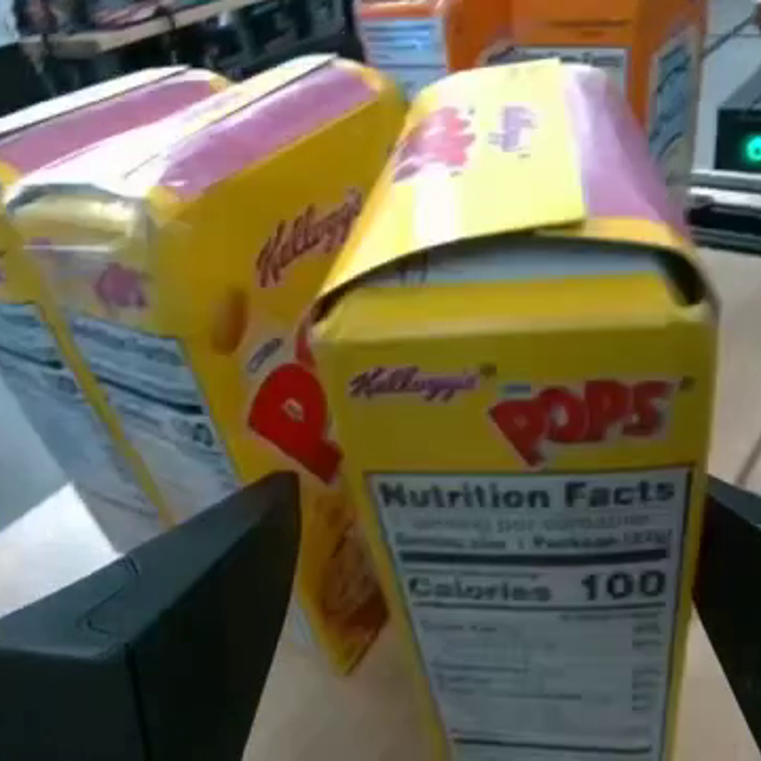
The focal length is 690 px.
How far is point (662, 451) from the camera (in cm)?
7.1
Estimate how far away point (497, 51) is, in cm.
24.7
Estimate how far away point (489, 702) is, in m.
0.107
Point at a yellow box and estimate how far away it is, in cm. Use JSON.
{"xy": [516, 328], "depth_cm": 6.4}
